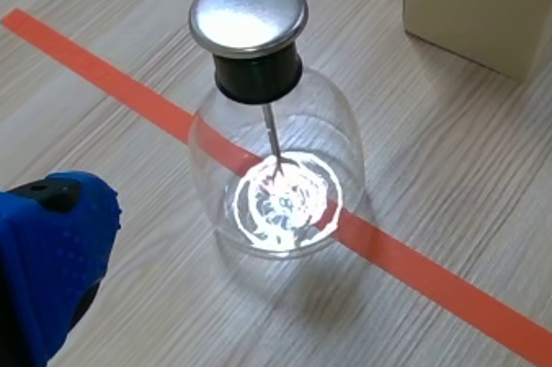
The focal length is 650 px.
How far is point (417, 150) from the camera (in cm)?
40.3
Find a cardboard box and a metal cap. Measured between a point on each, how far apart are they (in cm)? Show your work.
Cardboard box: at (482, 4), depth ≈ 39.3 cm
Metal cap: at (249, 13), depth ≈ 26.2 cm
Offset across the image ≈ 13.4 cm
Depth offset = 39.3 - 26.2 = 13.1 cm
Distance = √(offset across the image² + depth offset²) = √(13.4² + 13.1²) = 18.7 cm
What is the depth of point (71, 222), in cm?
9.7
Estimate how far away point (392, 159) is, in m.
0.401
